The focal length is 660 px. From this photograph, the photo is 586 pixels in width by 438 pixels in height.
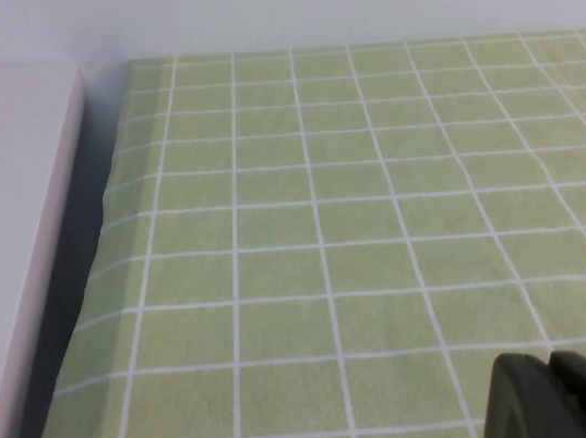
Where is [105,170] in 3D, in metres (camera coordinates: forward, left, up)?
(0.645, 0.184, 0.048)

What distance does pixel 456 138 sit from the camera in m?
0.47

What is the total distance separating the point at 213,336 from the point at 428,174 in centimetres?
18.8

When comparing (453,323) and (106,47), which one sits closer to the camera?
(453,323)

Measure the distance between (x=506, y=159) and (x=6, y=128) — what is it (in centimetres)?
36.6

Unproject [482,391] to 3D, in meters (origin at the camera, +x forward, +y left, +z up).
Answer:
(0.302, -0.086, -0.079)

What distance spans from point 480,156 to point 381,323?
17.0cm

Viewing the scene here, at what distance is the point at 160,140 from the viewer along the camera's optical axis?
0.48 m

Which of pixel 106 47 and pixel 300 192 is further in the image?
pixel 106 47

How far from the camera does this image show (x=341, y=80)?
1.784 ft

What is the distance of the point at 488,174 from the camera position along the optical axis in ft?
1.42

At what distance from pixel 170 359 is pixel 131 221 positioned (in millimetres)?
117

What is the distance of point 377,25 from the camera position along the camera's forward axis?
0.59 meters

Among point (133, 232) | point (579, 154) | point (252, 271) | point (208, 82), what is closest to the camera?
point (252, 271)

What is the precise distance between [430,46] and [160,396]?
41.0 cm

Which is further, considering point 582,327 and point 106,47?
point 106,47

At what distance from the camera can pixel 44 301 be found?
0.39 metres

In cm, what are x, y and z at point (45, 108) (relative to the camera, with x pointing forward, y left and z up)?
(52.5, 19.7, 8.8)

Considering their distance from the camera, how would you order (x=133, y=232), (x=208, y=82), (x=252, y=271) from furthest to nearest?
1. (x=208, y=82)
2. (x=133, y=232)
3. (x=252, y=271)

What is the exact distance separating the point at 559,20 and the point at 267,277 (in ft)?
1.32

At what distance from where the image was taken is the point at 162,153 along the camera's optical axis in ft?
1.53

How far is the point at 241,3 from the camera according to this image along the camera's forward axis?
1.853ft

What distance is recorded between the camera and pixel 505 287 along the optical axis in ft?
1.16
